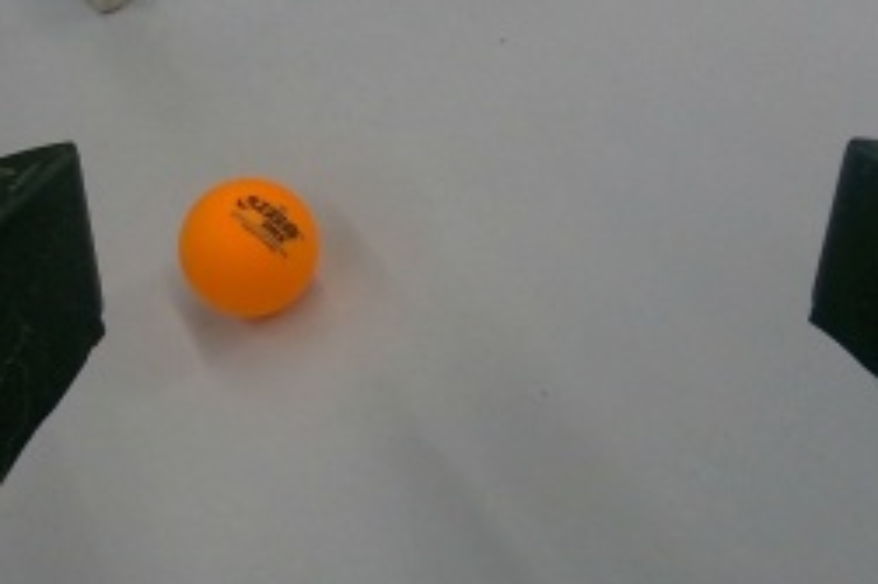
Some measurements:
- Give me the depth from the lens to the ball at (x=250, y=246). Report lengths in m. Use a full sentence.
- Along the camera's viewing axis, the ball at (x=250, y=246) is 0.204 m out.
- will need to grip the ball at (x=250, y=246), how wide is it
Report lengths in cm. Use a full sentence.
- A gripper closing on the ball at (x=250, y=246) needs an opening of about 3.8 cm.
